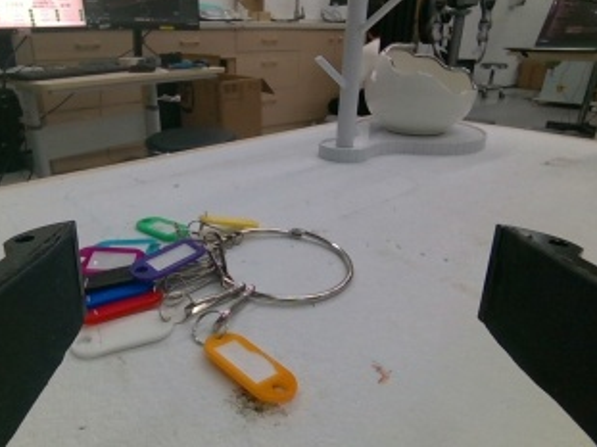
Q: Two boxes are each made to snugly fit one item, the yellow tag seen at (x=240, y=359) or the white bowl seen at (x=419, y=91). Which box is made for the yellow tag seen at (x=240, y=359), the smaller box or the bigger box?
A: the smaller box
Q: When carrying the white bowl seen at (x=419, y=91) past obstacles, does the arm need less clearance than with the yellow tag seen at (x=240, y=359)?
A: no
